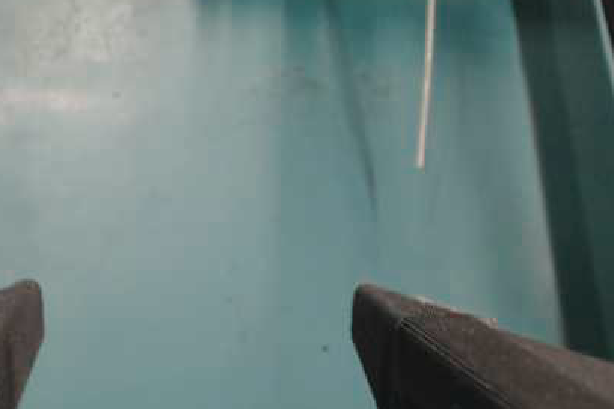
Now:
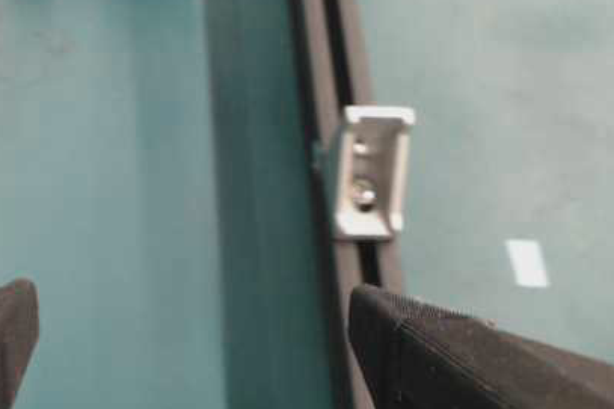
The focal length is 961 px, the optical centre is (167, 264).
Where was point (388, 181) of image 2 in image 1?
out of view
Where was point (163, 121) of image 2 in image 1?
[489, 154]
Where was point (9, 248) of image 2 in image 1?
[348, 262]
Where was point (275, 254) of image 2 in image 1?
[611, 280]
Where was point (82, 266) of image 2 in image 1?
[418, 282]
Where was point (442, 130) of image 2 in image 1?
out of view
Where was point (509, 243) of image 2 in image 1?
out of view
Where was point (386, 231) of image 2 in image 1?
out of view
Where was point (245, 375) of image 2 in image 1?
hidden
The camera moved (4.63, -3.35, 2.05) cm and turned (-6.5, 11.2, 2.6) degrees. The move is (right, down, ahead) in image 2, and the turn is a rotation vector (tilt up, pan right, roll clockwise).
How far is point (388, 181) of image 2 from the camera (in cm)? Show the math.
Same point in image 1: out of view, so can't triangulate
Depth by eye ≈ 27.7 cm
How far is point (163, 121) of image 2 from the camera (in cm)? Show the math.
Same point in image 1: (489, 154)
Lens distortion: small
Without the rotation = (489, 154) rotated by (6.5, -11.2, -2.6) degrees = (287, 39)
Parallax in x = 287 - 163 = 124 px
Pixels from centre = 287 - 167 = 120 px
Depth = (focal length * move right - pixels from centre * move ahead) / parallax = (961 * 4.63 - 120 * 2.05) / 124 = (4449.43 - 246) / 124 = 4203.43 / 124 = 33.9 cm
